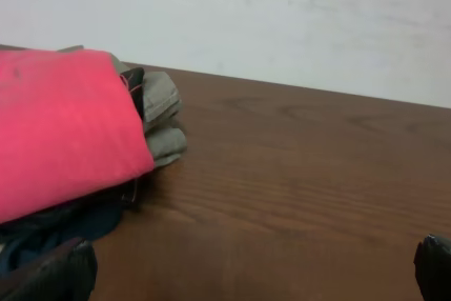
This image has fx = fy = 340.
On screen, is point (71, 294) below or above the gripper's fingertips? Below
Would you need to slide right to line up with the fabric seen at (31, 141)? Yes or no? No
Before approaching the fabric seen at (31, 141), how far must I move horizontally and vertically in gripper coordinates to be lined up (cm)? 13.7 cm to the left / 2.3 cm down
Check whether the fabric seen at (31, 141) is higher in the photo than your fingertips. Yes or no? Yes
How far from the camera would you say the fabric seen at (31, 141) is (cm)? ~20.6 cm
